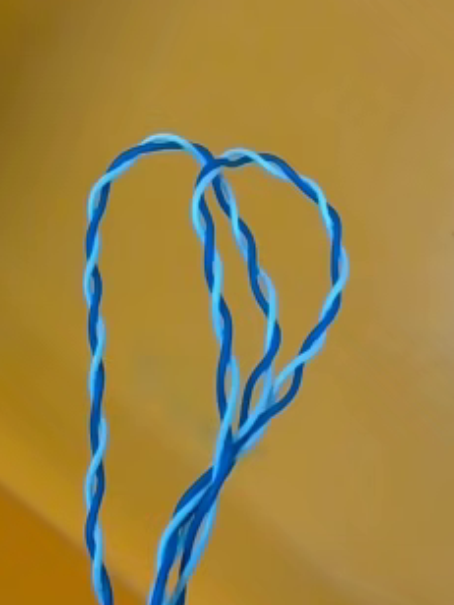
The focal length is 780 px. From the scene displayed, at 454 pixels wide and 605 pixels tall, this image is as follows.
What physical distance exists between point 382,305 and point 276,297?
3.0cm

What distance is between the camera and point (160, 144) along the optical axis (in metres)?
0.208

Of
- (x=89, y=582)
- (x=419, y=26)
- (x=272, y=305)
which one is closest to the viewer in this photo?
(x=419, y=26)

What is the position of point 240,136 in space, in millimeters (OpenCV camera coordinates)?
(3, -44, 209)

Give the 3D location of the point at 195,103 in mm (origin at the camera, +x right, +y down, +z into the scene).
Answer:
(-9, -53, 206)

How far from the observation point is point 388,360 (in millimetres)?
227

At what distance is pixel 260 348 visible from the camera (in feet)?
0.742

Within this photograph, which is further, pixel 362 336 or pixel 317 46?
pixel 362 336

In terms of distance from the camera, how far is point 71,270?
0.222 meters

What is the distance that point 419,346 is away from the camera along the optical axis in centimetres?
22.6

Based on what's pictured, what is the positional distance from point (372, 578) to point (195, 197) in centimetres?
13.6

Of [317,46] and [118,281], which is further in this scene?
[118,281]

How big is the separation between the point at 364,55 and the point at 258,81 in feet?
0.090

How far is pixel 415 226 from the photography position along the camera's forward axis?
0.706ft

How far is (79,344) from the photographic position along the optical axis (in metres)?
0.229

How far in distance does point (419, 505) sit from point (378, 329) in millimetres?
60

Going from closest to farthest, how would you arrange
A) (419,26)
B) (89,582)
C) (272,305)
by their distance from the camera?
(419,26) → (272,305) → (89,582)

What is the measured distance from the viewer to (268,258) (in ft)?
0.718

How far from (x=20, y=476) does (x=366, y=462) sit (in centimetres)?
10.9

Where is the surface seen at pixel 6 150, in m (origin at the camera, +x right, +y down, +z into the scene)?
(-0.061, -0.042, 0.211)

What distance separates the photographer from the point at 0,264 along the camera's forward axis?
0.221 m

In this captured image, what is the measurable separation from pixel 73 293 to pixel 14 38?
7.2 centimetres

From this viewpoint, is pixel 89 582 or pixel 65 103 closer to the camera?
pixel 65 103
